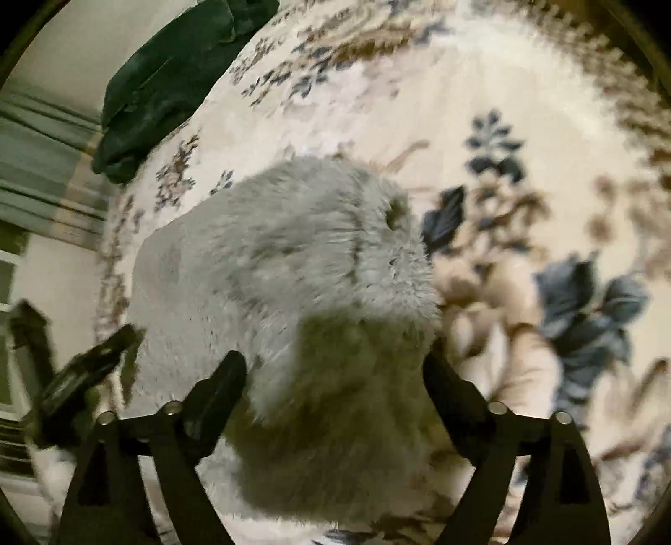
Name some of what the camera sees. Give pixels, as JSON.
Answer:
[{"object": "dark green garment", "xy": [168, 83]}]

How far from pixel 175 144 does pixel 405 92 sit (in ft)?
1.817

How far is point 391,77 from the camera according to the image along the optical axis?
0.200 m

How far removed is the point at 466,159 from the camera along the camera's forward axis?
0.155 meters

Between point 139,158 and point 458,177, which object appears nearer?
point 458,177

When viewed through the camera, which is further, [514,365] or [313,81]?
[313,81]

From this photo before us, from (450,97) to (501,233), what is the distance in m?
0.133

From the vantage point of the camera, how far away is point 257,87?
1.091ft

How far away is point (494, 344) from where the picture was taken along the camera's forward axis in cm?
13.1

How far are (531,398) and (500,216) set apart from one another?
0.382 ft

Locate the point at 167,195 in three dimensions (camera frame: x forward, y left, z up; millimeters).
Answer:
(404, 323, 171)

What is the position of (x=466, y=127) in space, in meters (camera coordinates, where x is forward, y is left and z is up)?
(0.156, -0.103, 0.123)

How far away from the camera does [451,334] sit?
0.476 ft

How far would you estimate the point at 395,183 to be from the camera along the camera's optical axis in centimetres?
18.1

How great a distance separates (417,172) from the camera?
17.3cm

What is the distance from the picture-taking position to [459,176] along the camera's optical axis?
15.7 centimetres

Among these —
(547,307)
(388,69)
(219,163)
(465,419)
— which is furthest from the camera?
(219,163)

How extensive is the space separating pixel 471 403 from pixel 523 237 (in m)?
0.116
